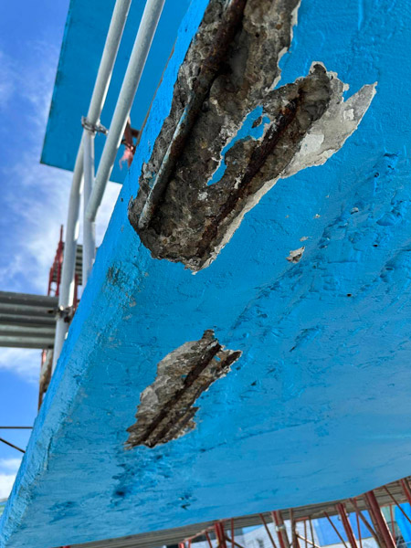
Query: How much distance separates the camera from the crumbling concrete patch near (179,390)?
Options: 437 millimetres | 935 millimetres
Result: 935 millimetres
